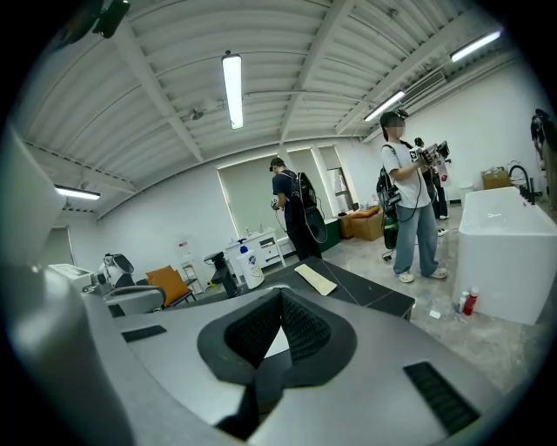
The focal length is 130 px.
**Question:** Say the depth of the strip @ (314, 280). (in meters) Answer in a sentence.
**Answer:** Its depth is about 0.42 m.

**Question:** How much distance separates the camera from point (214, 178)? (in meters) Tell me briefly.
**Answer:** Looks like 2.87 m.

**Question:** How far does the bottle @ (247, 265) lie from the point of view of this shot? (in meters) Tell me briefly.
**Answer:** Approximately 0.50 m.

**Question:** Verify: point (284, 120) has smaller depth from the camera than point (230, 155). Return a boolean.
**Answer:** true

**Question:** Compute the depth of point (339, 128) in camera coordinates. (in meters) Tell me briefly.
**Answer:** 3.13 m from the camera.

